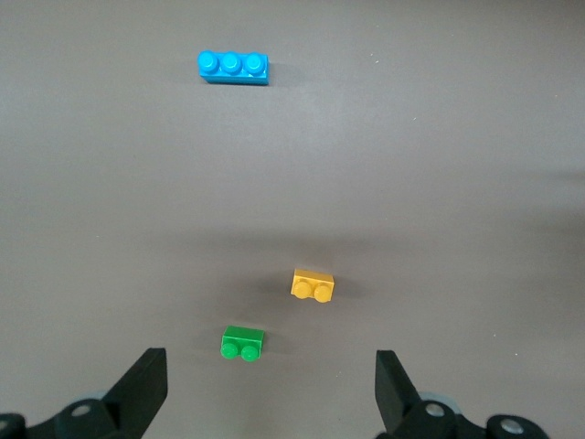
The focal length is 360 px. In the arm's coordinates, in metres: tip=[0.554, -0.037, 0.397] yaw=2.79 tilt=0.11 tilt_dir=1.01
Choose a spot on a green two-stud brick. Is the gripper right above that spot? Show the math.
Green two-stud brick: at (243, 343)
Going straight down, the gripper lands at: (294, 213)
Error right in the picture ≈ -0.083 m
Error up in the picture ≈ -0.198 m
Picture right, in the arm's axes = (cos(yaw), sin(yaw)) = (cos(2.79), sin(2.79)) = (-0.939, 0.344)
Picture up, in the arm's axes = (-sin(yaw), cos(yaw)) = (-0.344, -0.939)
Move = error right × picture right + error up × picture up = -0.083 × (-0.939, 0.344) + (-0.198) × (-0.344, -0.939) = (0.146, 0.157) m
Goal = tip + move = (0.554, -0.037) + (0.146, 0.157) = (0.700, 0.120) m
Distance to move = √(0.146² + 0.157²) = 0.214 m
Lined up (within 0.02 m)? 0.214 ≥ 0.02, so no
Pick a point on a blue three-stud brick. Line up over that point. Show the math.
Blue three-stud brick: at (234, 66)
Going straight down, the gripper lands at: (294, 213)
Error right in the picture ≈ -0.076 m
Error up in the picture ≈ 0.211 m
Picture right, in the arm's axes = (cos(yaw), sin(yaw)) = (cos(2.79), sin(2.79)) = (-0.939, 0.344)
Picture up, in the arm's axes = (-sin(yaw), cos(yaw)) = (-0.344, -0.939)
Move = error right × picture right + error up × picture up = -0.076 × (-0.939, 0.344) + 0.211 × (-0.344, -0.939) = (-0.001, -0.224) m
Goal = tip + move = (0.554, -0.037) + (-0.001, -0.224) = (0.553, -0.261) m
Distance to move = √((-0.001)² + (-0.224)²) = 0.224 m
Lined up to begin with (within 0.02 m)? 0.224 ≥ 0.02, so no
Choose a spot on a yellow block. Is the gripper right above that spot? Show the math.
Yellow block: at (313, 285)
Going straight down, the gripper lands at: (294, 213)
Error right in the picture ≈ 0.027 m
Error up in the picture ≈ -0.105 m
Picture right, in the arm's axes = (cos(yaw), sin(yaw)) = (cos(2.79), sin(2.79)) = (-0.939, 0.344)
Picture up, in the arm's axes = (-sin(yaw), cos(yaw)) = (-0.344, -0.939)
Move = error right × picture right + error up × picture up = 0.027 × (-0.939, 0.344) + (-0.105) × (-0.344, -0.939) = (0.011, 0.108) m
Goal = tip + move = (0.554, -0.037) + (0.011, 0.108) = (0.565, 0.071) m
Distance to move = √(0.011² + 0.108²) = 0.109 m
Lined up (within 0.02 m)? 0.109 ≥ 0.02, so no
